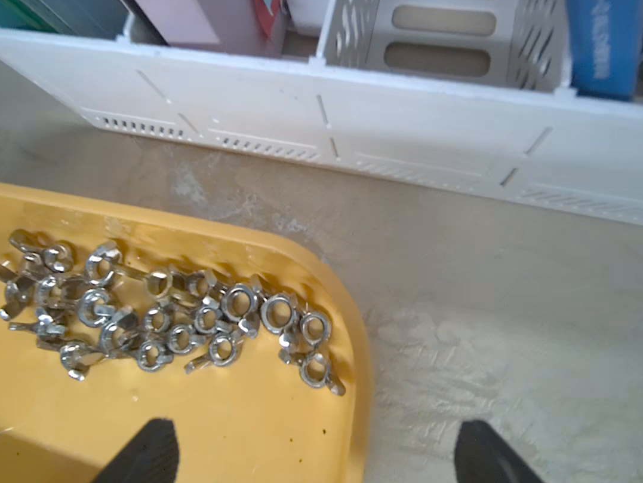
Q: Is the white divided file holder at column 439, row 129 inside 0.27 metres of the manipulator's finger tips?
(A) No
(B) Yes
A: (B) Yes
